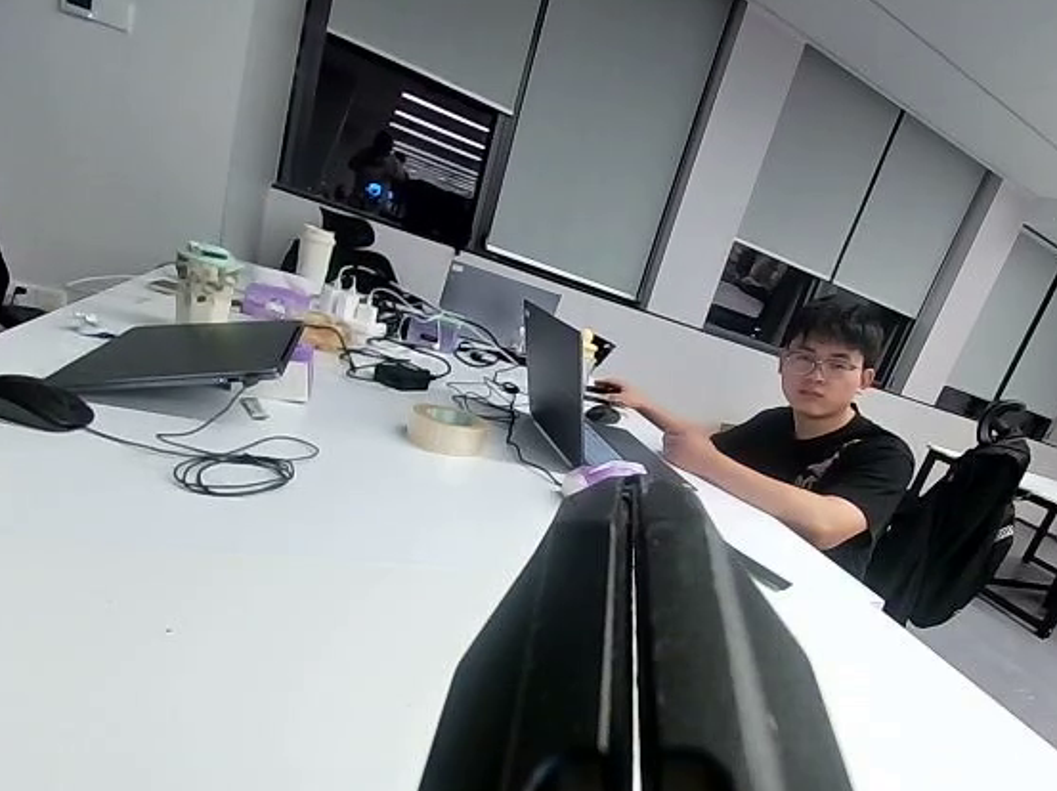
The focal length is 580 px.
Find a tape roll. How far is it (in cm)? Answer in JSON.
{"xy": [448, 430], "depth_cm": 81.8}
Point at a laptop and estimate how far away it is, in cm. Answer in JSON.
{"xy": [580, 440], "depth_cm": 90.2}
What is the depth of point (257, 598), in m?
0.430
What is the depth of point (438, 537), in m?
0.599
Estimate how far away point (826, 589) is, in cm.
80.9
